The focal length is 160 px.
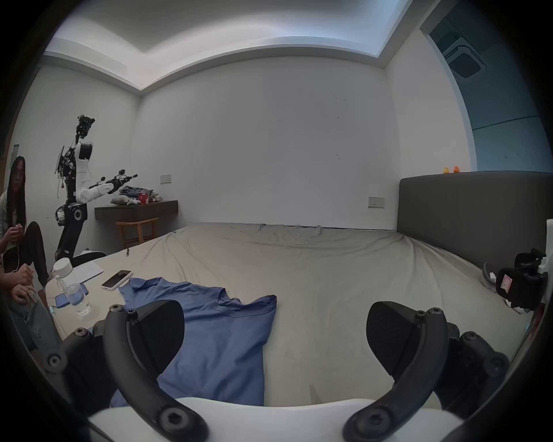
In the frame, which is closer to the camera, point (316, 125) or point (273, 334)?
point (273, 334)

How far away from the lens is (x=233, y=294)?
0.45 m

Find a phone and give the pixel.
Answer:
(116, 279)

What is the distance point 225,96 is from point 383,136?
1618 millimetres

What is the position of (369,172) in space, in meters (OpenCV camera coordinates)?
(0.838, -0.451, 1.296)

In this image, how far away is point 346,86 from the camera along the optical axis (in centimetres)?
115.9

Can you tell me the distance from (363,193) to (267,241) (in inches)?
38.73

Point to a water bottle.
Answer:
[72,292]

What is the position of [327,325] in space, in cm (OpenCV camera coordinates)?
(11.8, 24.4, 32.5)

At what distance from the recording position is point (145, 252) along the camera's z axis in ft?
2.27

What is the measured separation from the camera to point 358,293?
1.447 feet

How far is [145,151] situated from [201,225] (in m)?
1.34

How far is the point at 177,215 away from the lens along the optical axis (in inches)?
62.38

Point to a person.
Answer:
[15,209]

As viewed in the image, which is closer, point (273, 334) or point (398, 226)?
point (273, 334)

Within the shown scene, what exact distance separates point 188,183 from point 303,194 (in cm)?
116.1

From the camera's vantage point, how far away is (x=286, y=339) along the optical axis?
11.28 inches

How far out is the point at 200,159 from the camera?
1.45 metres

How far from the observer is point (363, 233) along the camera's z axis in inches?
46.71

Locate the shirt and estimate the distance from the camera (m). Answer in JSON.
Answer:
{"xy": [215, 329], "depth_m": 0.298}

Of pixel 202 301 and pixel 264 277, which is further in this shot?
pixel 264 277
